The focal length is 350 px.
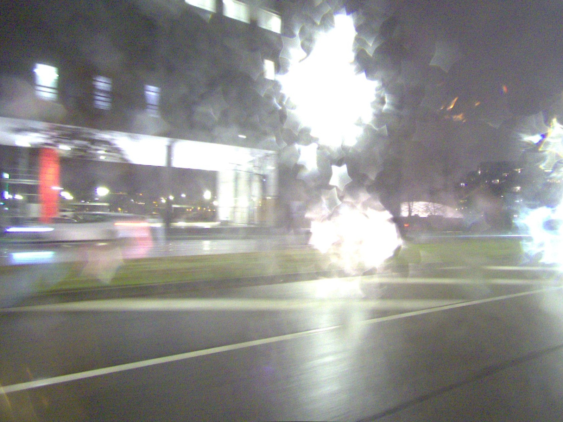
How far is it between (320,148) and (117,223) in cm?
1709

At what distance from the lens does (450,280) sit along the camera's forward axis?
24.9ft

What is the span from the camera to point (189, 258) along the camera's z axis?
938 centimetres

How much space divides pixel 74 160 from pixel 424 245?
64.9 ft

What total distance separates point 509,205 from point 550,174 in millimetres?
10127

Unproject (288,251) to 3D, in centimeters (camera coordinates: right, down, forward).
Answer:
(21, 122, 1075)

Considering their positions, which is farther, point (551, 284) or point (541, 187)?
point (541, 187)

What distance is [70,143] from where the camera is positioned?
18895mm

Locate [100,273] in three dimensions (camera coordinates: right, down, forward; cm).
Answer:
(-356, 118, 705)

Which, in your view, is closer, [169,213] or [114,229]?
[114,229]

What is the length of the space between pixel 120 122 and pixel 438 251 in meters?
17.5

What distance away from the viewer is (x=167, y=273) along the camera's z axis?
6.97 metres

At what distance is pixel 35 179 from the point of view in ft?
112

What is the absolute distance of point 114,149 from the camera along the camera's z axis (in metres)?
19.6

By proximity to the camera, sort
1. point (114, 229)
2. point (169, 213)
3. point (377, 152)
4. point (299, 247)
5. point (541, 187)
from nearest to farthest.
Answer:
point (299, 247) → point (114, 229) → point (169, 213) → point (377, 152) → point (541, 187)

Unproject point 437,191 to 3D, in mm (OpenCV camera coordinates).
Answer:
(15285, -1844, 33097)

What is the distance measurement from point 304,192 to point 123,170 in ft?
55.9

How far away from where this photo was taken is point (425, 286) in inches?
279

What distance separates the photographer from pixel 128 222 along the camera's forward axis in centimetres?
1673

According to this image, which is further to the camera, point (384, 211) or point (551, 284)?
point (384, 211)

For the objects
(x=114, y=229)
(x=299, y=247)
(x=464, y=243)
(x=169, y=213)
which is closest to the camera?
(x=299, y=247)

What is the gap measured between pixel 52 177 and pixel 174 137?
14377mm

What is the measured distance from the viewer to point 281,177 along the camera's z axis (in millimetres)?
32386
